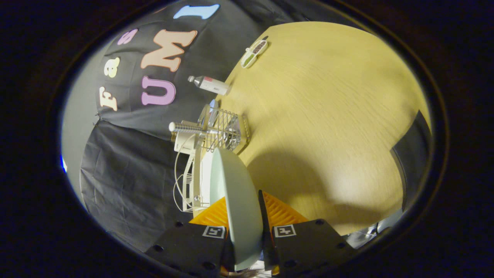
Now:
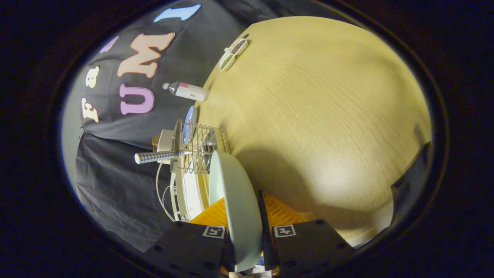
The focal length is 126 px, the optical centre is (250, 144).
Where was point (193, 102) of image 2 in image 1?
[215, 95]
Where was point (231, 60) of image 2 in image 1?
[253, 59]
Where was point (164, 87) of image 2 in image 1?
[190, 79]
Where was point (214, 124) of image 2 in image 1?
[236, 112]
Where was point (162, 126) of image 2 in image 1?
[182, 118]
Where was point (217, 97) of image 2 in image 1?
[238, 92]
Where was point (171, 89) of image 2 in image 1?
[195, 82]
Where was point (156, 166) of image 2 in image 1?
[173, 154]
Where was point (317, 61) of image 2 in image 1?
[324, 62]
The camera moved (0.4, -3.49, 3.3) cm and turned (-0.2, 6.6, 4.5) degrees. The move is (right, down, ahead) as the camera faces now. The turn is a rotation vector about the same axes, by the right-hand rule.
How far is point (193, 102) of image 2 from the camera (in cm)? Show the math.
In image 1: (215, 95)
Lens distortion: too large to triangulate
Depth: about 82.7 cm
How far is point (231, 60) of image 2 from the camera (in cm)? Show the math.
In image 1: (253, 59)
Lens distortion: too large to triangulate
Depth: about 28.5 cm
